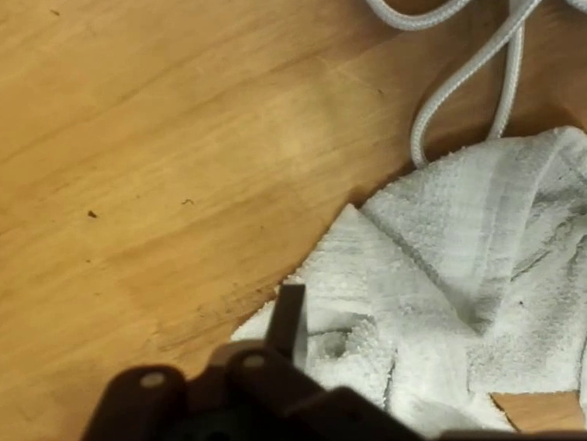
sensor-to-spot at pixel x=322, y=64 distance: 249 millimetres
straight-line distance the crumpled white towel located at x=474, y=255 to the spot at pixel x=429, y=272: 23 millimetres
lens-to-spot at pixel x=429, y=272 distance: 265 millimetres
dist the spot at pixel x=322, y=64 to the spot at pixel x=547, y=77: 96 millimetres
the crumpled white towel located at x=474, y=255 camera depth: 255 millimetres
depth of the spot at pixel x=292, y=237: 288 millimetres
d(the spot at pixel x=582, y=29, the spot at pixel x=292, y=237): 161 millimetres
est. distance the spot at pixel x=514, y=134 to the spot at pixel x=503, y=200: 31 millimetres
